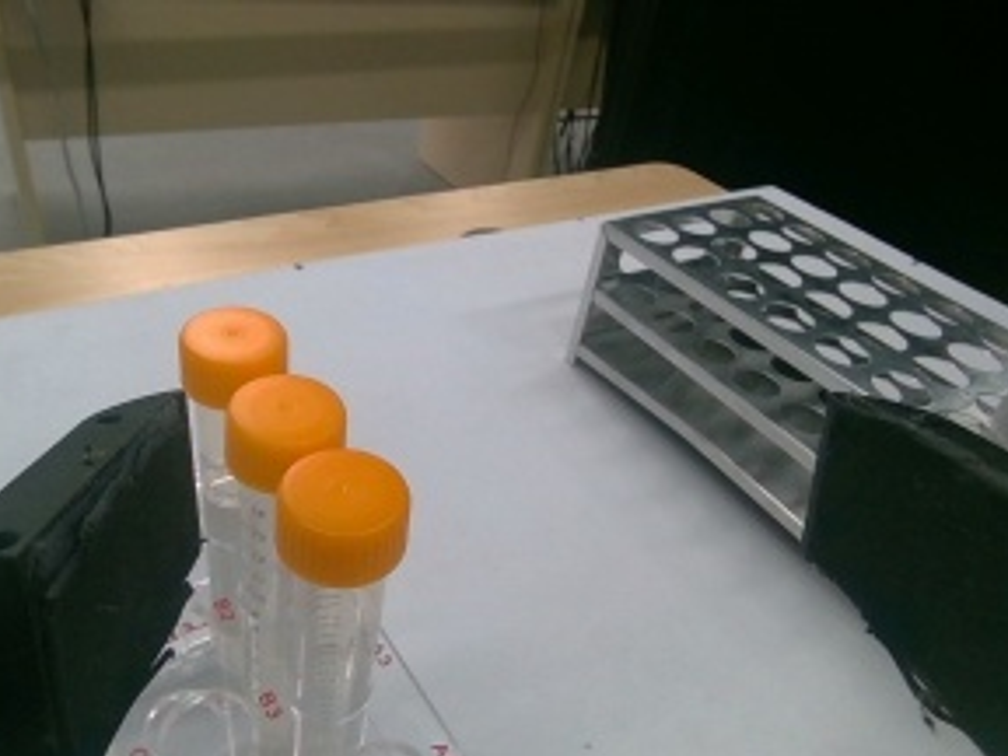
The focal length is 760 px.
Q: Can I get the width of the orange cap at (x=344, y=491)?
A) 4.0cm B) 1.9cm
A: B
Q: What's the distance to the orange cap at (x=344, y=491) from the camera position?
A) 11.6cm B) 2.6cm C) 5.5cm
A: A
